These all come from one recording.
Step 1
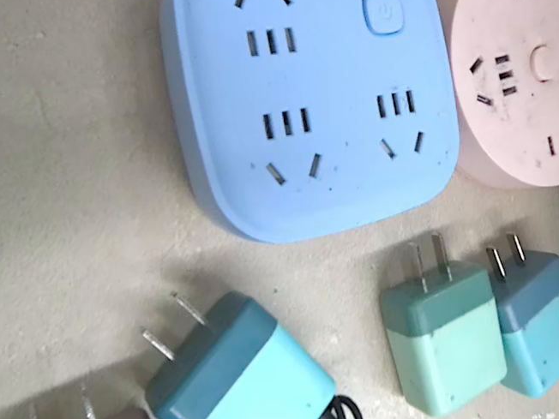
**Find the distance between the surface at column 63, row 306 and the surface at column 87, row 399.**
1.1 inches

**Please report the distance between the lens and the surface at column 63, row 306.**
7.9 inches

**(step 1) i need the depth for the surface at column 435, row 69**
8.2 inches

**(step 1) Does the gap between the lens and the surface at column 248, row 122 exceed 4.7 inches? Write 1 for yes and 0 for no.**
1

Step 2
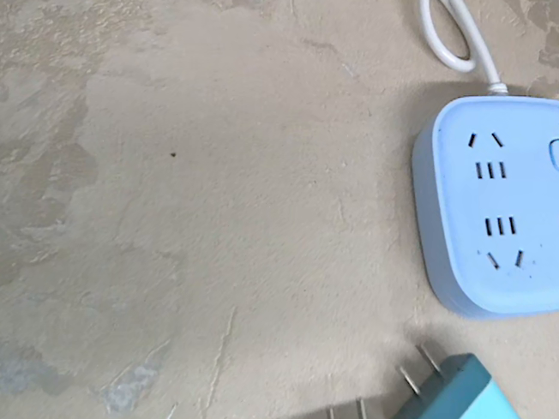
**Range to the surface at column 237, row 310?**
10.0 inches

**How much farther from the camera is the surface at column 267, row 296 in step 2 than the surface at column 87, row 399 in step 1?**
2.1 inches

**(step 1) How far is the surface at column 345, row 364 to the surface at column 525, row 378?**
3.0 inches

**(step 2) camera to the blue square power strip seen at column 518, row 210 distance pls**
9.8 inches

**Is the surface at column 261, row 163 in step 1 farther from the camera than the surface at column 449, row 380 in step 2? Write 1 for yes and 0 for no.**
0

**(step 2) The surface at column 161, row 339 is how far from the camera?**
9.7 inches

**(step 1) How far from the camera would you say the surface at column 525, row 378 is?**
9.1 inches

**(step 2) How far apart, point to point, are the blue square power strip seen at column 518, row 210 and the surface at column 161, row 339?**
6.2 inches

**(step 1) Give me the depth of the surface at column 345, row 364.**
9.1 inches

